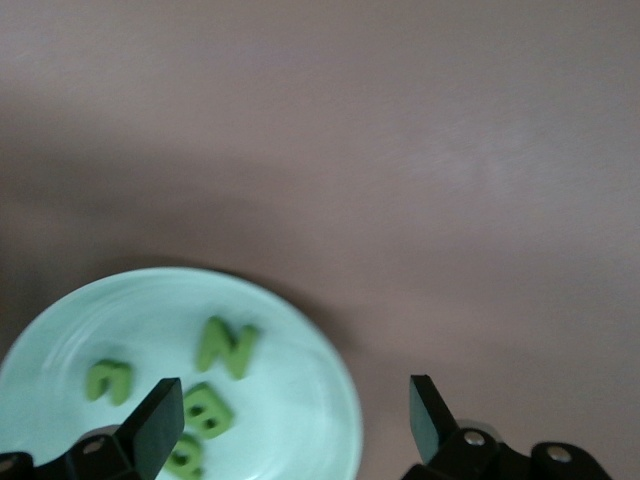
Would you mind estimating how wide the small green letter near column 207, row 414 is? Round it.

About 3 centimetres, judging by the image.

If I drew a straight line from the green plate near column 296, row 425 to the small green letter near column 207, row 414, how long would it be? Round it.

Around 5 centimetres.

